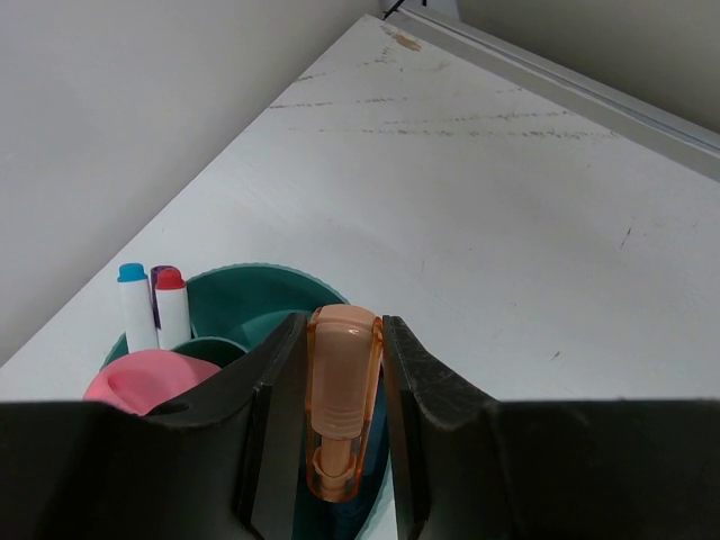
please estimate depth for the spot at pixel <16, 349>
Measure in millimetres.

356

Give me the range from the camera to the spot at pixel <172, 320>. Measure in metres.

0.204

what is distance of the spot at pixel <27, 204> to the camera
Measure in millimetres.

307

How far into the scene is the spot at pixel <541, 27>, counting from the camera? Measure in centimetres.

40.1

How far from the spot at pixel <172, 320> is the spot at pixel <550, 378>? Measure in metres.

0.212

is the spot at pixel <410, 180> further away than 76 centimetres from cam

no

